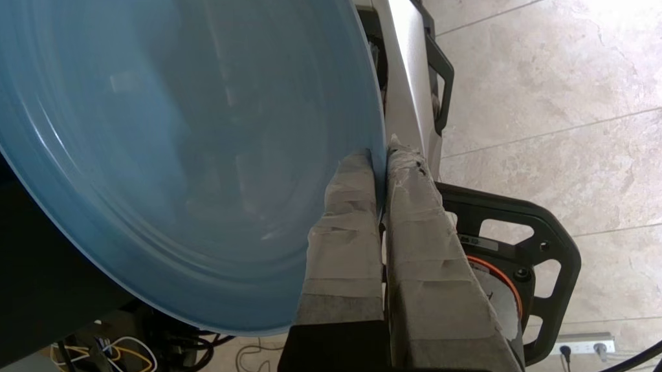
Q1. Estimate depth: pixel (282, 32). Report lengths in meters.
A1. 0.162 meters

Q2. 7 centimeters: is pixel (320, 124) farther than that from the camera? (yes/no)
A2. yes

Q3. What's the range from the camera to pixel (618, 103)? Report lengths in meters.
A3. 0.976 meters

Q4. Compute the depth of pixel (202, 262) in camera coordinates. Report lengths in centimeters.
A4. 22.0 centimeters

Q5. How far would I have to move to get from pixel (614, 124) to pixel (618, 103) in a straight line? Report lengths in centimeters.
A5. 5.4 centimeters

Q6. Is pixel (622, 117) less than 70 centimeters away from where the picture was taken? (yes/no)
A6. no

